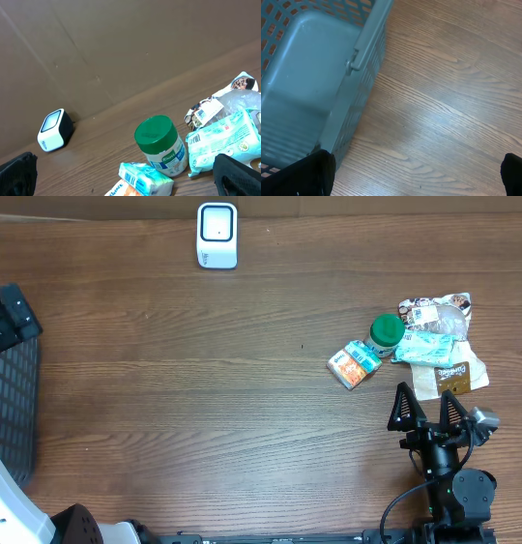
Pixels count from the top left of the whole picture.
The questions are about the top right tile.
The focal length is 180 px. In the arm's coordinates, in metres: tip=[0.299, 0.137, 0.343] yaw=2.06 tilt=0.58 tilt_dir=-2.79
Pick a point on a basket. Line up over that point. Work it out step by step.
Basket: pixel (296, 82)
Where the gripper would land: (403, 128)
Error right in the picture ≈ -0.262 m
Error up in the picture ≈ 0.110 m
Picture right, in the arm's axes = (cos(yaw), sin(yaw)) = (cos(2.06), sin(2.06)) = (-0.470, 0.883)
Picture up, in the arm's axes = (-sin(yaw), cos(yaw)) = (-0.883, -0.470)
Move = error right × picture right + error up × picture up = -0.262 × (-0.470, 0.883) + 0.110 × (-0.883, -0.470) = (0.026, -0.283) m
New position = tip + move = (0.299, 0.137) + (0.026, -0.283) = (0.325, -0.146) m
Length of the move = √(0.026² + (-0.283)²) = 0.284 m
Lined up already (within 0.02 m)? 0.284 ≥ 0.02, so no
